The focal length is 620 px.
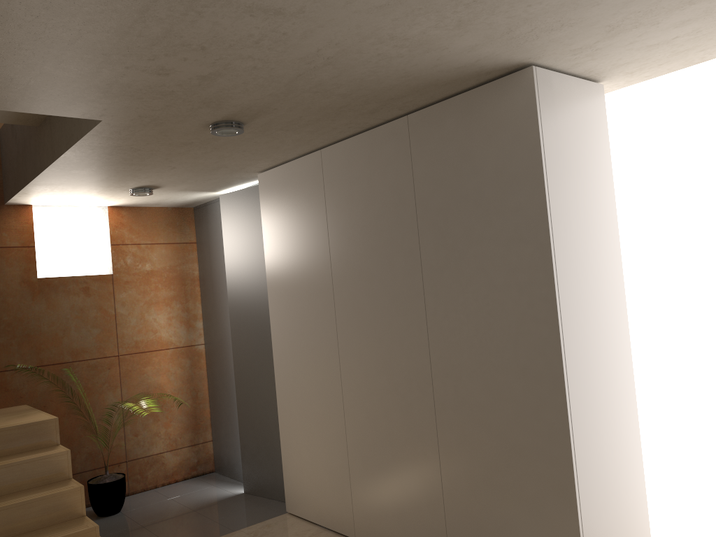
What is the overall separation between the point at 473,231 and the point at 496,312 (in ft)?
1.36

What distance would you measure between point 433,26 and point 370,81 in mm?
583

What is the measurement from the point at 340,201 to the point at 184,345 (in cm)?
271

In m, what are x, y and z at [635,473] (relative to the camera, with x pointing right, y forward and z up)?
(1.34, 2.99, -0.99)

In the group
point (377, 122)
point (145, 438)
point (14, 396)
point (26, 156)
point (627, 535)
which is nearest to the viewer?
point (627, 535)

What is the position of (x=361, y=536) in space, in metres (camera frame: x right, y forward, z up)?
(0.02, 3.84, -1.66)

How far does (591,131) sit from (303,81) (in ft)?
4.63

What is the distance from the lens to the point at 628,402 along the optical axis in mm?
3005

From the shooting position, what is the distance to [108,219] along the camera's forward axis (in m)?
5.46

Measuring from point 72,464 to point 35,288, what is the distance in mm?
1477

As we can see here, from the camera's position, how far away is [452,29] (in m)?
2.30

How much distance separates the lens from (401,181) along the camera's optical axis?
3411 millimetres

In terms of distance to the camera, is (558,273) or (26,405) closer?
(558,273)

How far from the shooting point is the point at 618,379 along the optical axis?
2.97 m

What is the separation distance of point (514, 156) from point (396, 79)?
2.09 ft

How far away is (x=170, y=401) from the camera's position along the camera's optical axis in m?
5.66

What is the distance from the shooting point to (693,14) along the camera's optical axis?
2.36m

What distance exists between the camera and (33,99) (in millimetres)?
2641

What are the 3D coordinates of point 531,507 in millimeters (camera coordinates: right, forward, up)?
(795, 2850, -1098)

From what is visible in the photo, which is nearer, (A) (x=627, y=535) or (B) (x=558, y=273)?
(B) (x=558, y=273)

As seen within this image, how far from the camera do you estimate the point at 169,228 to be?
228 inches

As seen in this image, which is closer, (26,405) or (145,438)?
(26,405)

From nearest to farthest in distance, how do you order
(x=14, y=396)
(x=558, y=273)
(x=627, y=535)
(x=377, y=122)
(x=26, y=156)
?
(x=558, y=273) < (x=627, y=535) < (x=377, y=122) < (x=26, y=156) < (x=14, y=396)
